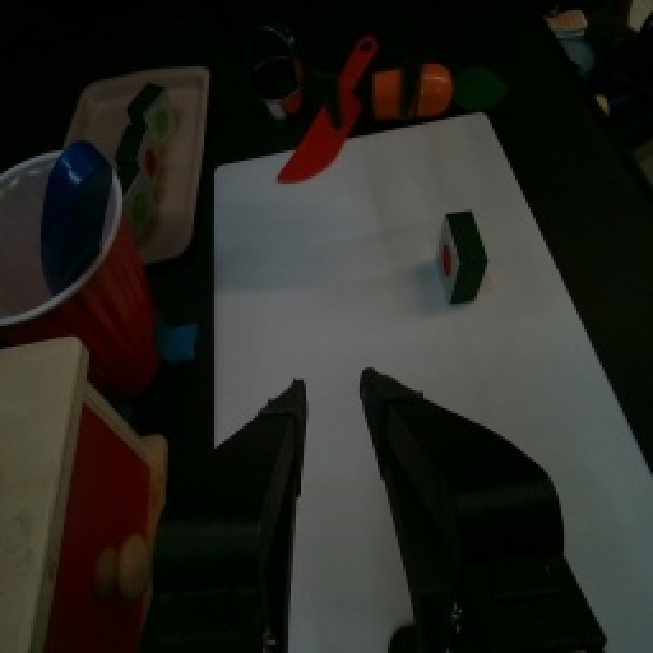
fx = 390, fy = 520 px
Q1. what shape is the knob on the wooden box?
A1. rounded, like a ball

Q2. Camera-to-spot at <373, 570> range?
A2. 22.7 cm

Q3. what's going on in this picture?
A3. a black two-fingered gripper is reaching over a white board on a dark table, with toy food, a red toy knife, a red cup, a tray and a wooden box with a red front around it.

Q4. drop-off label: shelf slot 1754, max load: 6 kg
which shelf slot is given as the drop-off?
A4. the drop-off is shelf slot 1754.

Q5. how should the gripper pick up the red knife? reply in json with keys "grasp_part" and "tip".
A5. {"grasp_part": "handle", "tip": "close the fingers across the narrow handle and lift gently so it doesn't knock the things beside it"}

